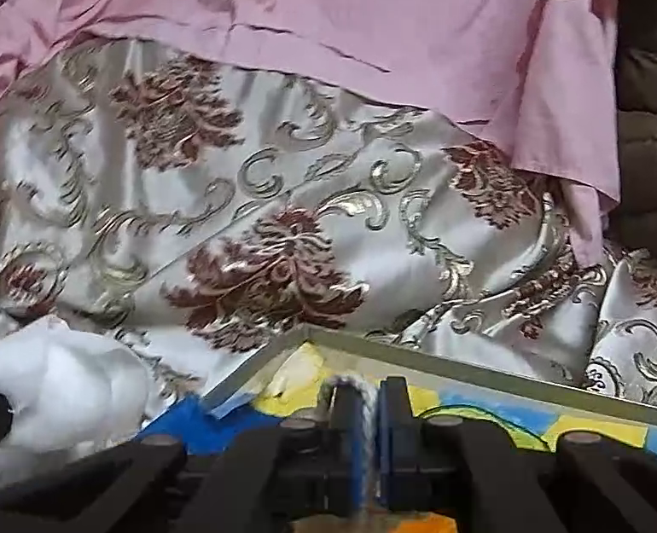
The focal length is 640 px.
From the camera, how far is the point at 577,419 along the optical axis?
41.7 centimetres

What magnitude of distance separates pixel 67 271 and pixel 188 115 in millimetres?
255

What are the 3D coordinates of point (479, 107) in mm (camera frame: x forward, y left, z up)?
(910, -226, 238)

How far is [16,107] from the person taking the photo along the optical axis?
2.027 ft

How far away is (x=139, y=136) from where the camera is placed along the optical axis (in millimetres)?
628

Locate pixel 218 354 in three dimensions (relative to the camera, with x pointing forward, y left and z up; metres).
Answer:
(0.486, 0.086, -0.069)

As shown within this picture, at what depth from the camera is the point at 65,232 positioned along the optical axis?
50.3 cm

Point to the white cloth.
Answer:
[70, 383]

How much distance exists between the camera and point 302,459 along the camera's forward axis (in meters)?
0.10

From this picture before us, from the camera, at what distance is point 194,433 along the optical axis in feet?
1.17

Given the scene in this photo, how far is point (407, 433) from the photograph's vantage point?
108 mm

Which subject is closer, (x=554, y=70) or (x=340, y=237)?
(x=340, y=237)

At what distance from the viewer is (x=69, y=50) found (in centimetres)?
73.5

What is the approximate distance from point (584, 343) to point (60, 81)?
0.65 m

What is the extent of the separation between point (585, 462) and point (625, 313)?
52.3cm

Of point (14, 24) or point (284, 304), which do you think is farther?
point (14, 24)

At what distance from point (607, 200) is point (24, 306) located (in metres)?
0.63

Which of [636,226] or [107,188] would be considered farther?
[636,226]
